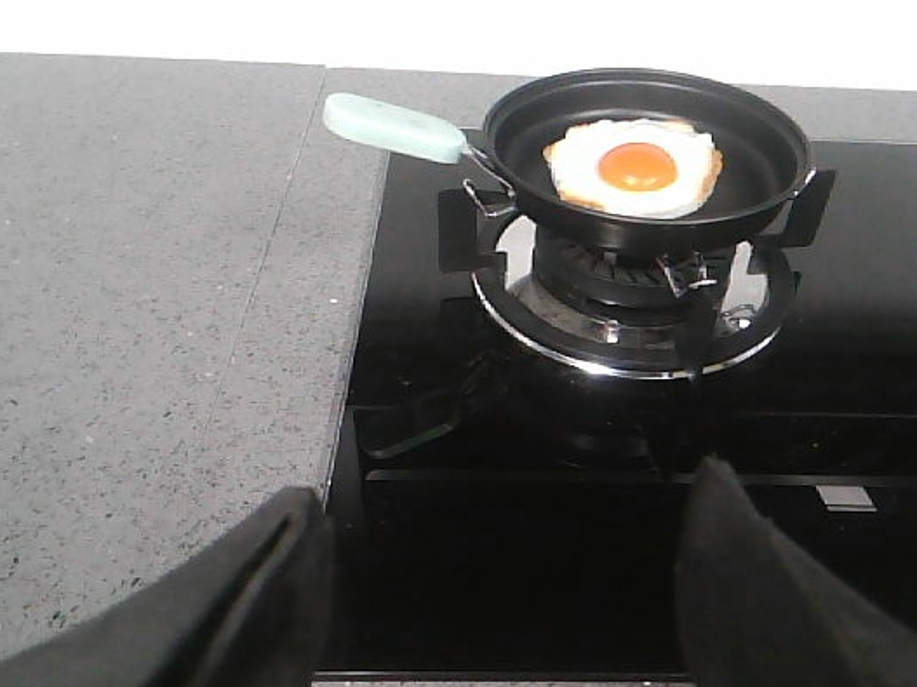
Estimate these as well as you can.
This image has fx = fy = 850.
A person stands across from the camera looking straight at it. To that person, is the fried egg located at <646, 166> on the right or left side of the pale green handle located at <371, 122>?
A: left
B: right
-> A
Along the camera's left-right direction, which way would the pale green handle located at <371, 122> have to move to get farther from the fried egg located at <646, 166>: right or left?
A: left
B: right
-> A
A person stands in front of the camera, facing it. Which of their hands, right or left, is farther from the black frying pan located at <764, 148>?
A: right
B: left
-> A
